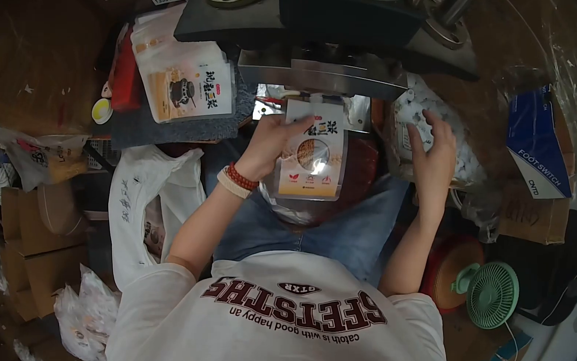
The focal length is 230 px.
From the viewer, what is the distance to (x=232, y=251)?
507mm

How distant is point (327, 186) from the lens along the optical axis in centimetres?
36.1

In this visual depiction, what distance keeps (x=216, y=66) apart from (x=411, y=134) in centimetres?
34.4

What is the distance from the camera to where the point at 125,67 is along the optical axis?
1.104 ft

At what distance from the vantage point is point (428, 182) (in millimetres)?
249

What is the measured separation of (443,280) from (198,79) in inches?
37.94

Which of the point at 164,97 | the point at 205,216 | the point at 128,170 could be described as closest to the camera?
the point at 205,216

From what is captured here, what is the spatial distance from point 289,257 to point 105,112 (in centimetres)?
50.5

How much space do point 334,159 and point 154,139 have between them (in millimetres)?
342

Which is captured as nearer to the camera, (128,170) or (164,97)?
(164,97)

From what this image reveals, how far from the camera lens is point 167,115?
1.243 feet

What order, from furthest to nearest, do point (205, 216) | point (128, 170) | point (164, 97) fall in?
point (128, 170) → point (164, 97) → point (205, 216)

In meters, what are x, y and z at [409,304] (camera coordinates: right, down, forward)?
(0.190, 0.195, 0.280)

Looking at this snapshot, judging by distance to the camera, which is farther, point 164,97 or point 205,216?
point 164,97

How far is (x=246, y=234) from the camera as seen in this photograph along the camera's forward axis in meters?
0.509

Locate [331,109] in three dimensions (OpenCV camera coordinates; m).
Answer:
(0.068, -0.111, 0.338)

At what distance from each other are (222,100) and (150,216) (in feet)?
1.372

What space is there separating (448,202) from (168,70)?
1076 millimetres

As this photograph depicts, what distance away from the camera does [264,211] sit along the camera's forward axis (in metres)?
0.561

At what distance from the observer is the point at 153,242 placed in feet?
2.043

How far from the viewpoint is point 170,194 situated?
1.934ft

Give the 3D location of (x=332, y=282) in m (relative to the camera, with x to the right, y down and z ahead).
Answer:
(0.063, 0.148, 0.300)
